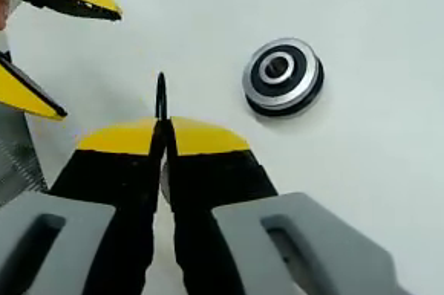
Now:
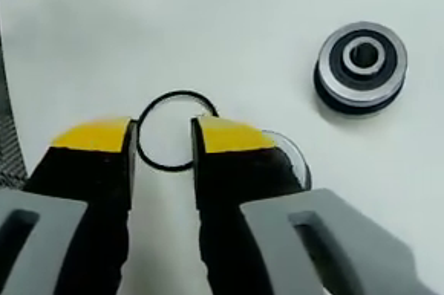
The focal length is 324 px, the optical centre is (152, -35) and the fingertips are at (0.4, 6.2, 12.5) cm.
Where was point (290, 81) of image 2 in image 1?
[232, 97]
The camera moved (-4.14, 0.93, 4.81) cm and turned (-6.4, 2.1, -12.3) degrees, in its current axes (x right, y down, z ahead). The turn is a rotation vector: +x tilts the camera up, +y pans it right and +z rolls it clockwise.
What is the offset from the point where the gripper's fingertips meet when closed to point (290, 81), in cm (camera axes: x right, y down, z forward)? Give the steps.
Same point in image 1: (232, 97)
Lens distortion: too large to triangulate
Depth by eye ≈ 14.0 cm
Right of the camera ≈ 6.6 cm
Down from the camera ≈ 5.6 cm
Offset = (right, down, depth) - fingertips = (6.6, 5.6, 14.0) - (0.4, 6.2, 12.5) = (6.2, -0.6, 1.5) cm
If I closed now, would that point be between the fingertips? no
